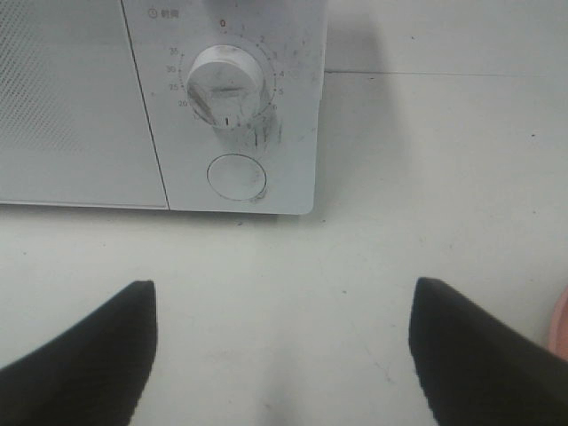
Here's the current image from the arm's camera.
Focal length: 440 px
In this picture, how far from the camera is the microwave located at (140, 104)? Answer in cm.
23.8 cm

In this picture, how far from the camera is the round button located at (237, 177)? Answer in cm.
26.5 cm

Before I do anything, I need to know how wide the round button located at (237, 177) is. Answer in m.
0.035 m

